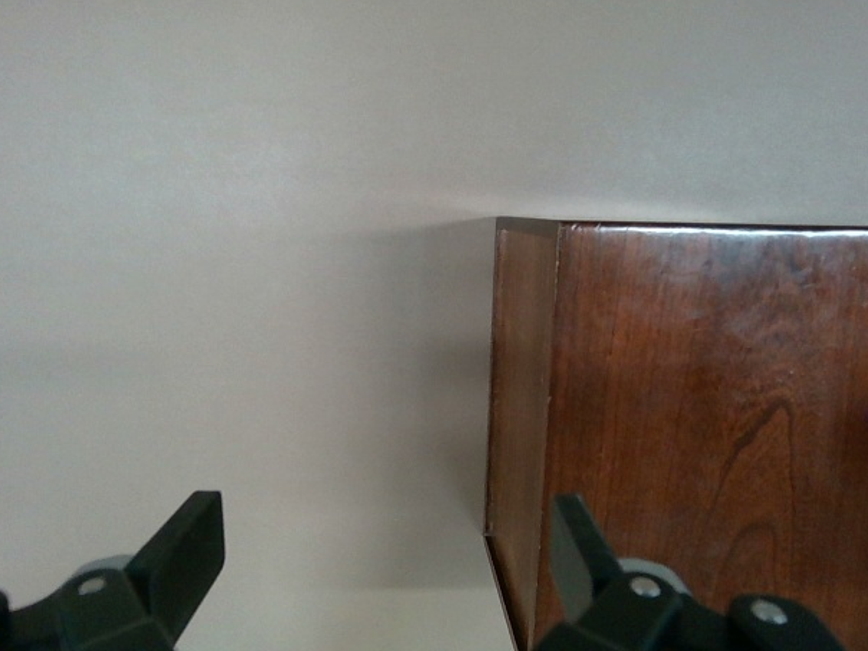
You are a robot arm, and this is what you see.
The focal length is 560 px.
> How much distance separates the camera from the block in inches?
The depth at the block is 14.0 in.
> lateral delta fingertips to the block
Give it in inches.
To line the gripper up with the block, it needs to move 7.0 in to the right.
> The block relative to the end effector axis, up/down, as seen from the wrist camera in inches?
The TCP, moving up or down in the tool frame to center on the block, needs to go 0.3 in up.
